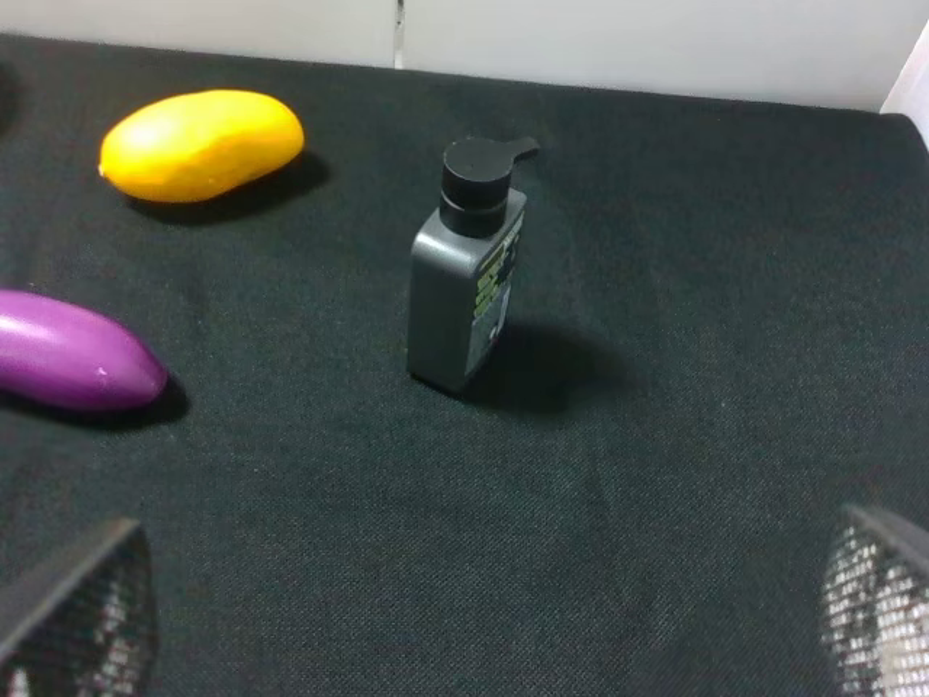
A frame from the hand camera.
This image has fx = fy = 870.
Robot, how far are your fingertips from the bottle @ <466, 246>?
It measures 29.9 centimeters.

